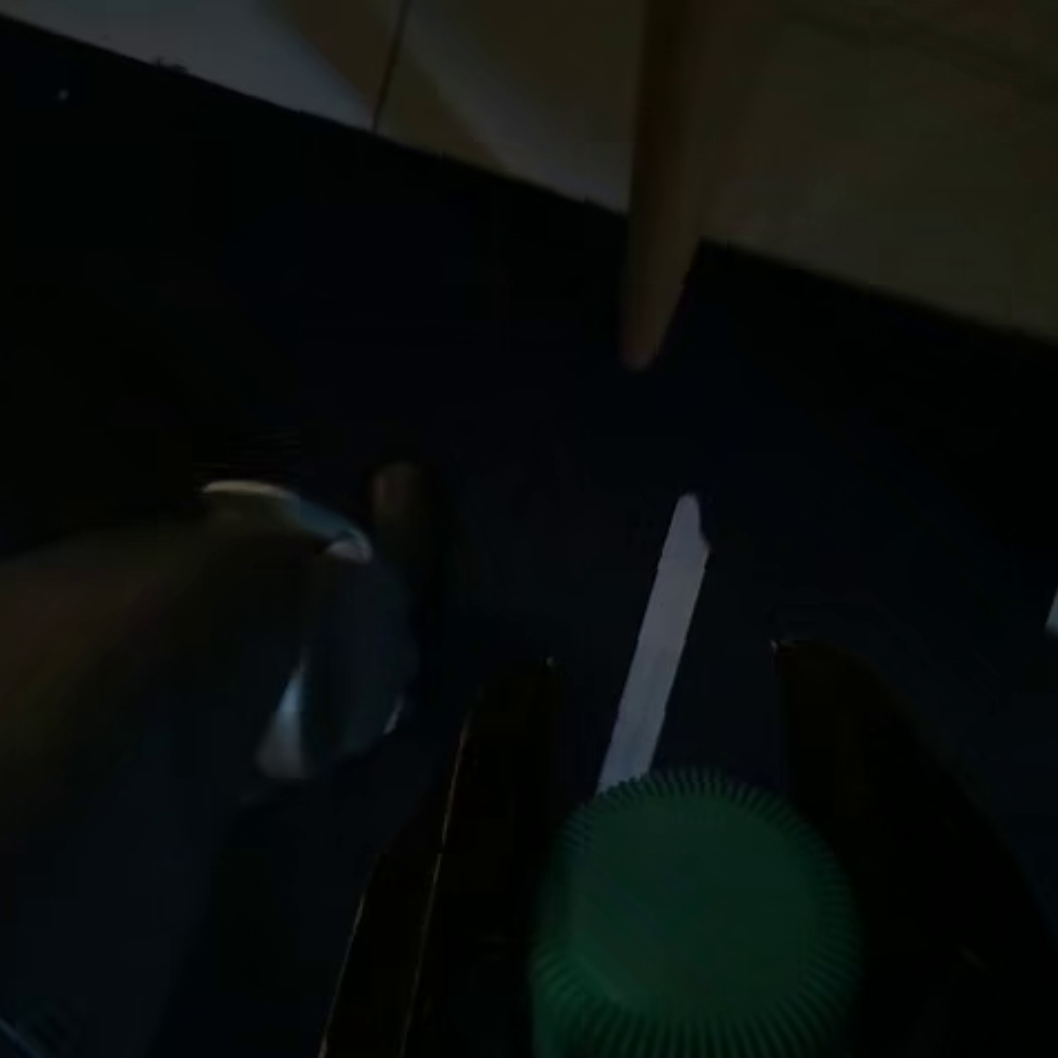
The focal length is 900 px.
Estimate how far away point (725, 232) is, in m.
0.607
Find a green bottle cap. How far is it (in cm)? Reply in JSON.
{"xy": [699, 910], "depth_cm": 6.8}
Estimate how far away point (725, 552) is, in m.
0.631
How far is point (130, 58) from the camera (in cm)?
58.3
